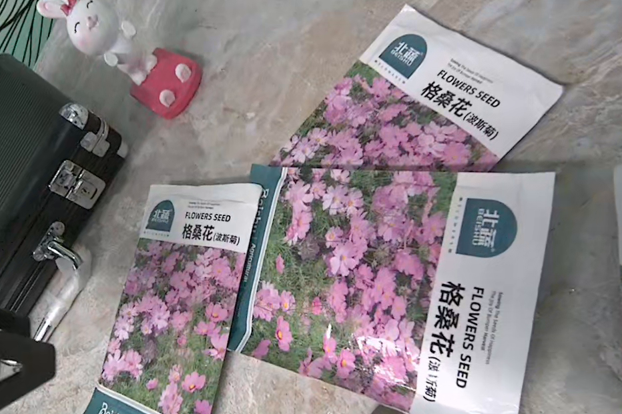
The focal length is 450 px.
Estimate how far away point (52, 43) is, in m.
0.564
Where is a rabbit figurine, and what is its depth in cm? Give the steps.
Location: (101, 33)
Opposite edges: (81, 51), (113, 9)
Size in the image = √((113 - 81)² + (51 - 9)²) = 53 px
True size ≈ 4.0 cm
Distance = focal length · true size / size in the image = 450 · 4.0 / 53 = 34.0 cm
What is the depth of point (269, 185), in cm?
30.3
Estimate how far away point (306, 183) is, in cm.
28.8
